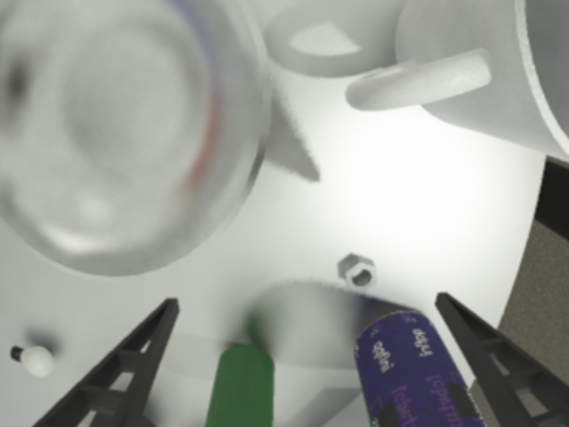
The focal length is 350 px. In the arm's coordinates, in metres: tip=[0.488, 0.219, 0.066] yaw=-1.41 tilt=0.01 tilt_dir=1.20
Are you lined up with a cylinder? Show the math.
Cylinder: at (240, 413)
Spot straight below the gripper: (300, 215)
Error right in the picture ≈ -0.030 m
Error up in the picture ≈ -0.083 m
Picture right, in the arm's axes = (cos(yaw), sin(yaw)) = (cos(-1.41), sin(-1.41)) = (0.160, -0.987)
Picture up, in the arm's axes = (-sin(yaw), cos(yaw)) = (0.987, 0.160)
Move = error right × picture right + error up × picture up = -0.030 × (0.160, -0.987) + (-0.083) × (0.987, 0.160) = (-0.087, 0.016) m
Target = tip + move = (0.488, 0.219) + (-0.087, 0.016) = (0.401, 0.235) m
Distance to move = √((-0.087)² + 0.016²) = 0.088 m
Lined up (within 0.02 m)? 0.088 ≥ 0.02, so no
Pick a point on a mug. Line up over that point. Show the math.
Mug: at (566, 36)
Spot straight below the gripper: (300, 215)
Error right in the picture ≈ 0.116 m
Error up in the picture ≈ 0.095 m
Picture right, in the arm's axes = (cos(yaw), sin(yaw)) = (cos(-1.41), sin(-1.41)) = (0.160, -0.987)
Picture up, in the arm's axes = (-sin(yaw), cos(yaw)) = (0.987, 0.160)
Move = error right × picture right + error up × picture up = 0.116 × (0.160, -0.987) + 0.095 × (0.987, 0.160) = (0.112, -0.099) m
Target = tip + move = (0.488, 0.219) + (0.112, -0.099) = (0.600, 0.120) m
Distance to move = √(0.112² + (-0.099)²) = 0.149 m
Lined up to begin with (within 0.02 m)? 0.149 ≥ 0.02, so no
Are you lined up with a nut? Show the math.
Nut: at (362, 280)
Spot straight below the gripper: (300, 215)
Error right in the picture ≈ 0.034 m
Error up in the picture ≈ -0.037 m
Picture right, in the arm's axes = (cos(yaw), sin(yaw)) = (cos(-1.41), sin(-1.41)) = (0.160, -0.987)
Picture up, in the arm's axes = (-sin(yaw), cos(yaw)) = (0.987, 0.160)
Move = error right × picture right + error up × picture up = 0.034 × (0.160, -0.987) + (-0.037) × (0.987, 0.160) = (-0.031, -0.039) m
Target = tip + move = (0.488, 0.219) + (-0.031, -0.039) = (0.457, 0.180) m
Distance to move = √((-0.031)² + (-0.039)²) = 0.050 m
Lined up (within 0.02 m)? 0.050 ≥ 0.02, so no
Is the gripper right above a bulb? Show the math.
Bulb: at (34, 359)
Spot straight below the gripper: (300, 215)
Error right in the picture ≈ -0.187 m
Error up in the picture ≈ -0.102 m
Picture right, in the arm's axes = (cos(yaw), sin(yaw)) = (cos(-1.41), sin(-1.41)) = (0.160, -0.987)
Picture up, in the arm's axes = (-sin(yaw), cos(yaw)) = (0.987, 0.160)
Move = error right × picture right + error up × picture up = -0.187 × (0.160, -0.987) + (-0.102) × (0.987, 0.160) = (-0.131, 0.168) m
Target = tip + move = (0.488, 0.219) + (-0.131, 0.168) = (0.357, 0.387) m
Distance to move = √((-0.131)² + 0.168²) = 0.213 m
Lined up (within 0.02 m)? 0.213 ≥ 0.02, so no
